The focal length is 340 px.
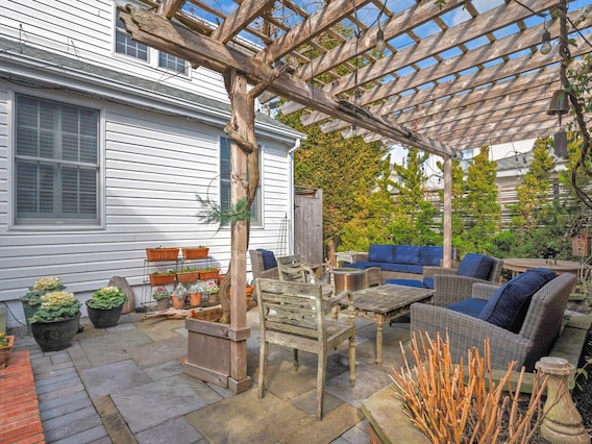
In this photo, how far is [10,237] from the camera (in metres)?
4.33

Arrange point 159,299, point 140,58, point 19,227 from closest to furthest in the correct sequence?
point 19,227
point 159,299
point 140,58

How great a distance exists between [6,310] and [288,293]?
4084mm

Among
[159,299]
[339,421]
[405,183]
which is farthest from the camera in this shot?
[405,183]

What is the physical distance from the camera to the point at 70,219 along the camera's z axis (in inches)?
191

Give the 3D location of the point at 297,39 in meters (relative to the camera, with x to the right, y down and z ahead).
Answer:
(0.02, -1.61, 2.96)

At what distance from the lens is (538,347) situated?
2.16 meters

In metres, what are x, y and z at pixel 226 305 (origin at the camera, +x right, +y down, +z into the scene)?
(-0.64, 0.78, 3.12)

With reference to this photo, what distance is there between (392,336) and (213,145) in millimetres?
4576

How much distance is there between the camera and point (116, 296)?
4461 mm

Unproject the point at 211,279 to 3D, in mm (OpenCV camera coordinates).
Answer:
(-1466, 1003, 5856)

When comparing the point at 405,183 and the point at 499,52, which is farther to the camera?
the point at 405,183

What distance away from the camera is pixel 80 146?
4.95m

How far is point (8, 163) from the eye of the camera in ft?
14.2

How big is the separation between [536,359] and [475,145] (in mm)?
5508

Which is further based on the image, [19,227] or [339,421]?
[19,227]

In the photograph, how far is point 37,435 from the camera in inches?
79.0

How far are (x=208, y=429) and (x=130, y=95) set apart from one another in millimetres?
4814

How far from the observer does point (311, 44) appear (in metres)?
3.39

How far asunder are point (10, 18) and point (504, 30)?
6.70 m

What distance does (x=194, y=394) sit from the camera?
2.63m

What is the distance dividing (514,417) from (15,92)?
5.94 m

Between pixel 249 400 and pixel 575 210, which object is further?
pixel 575 210
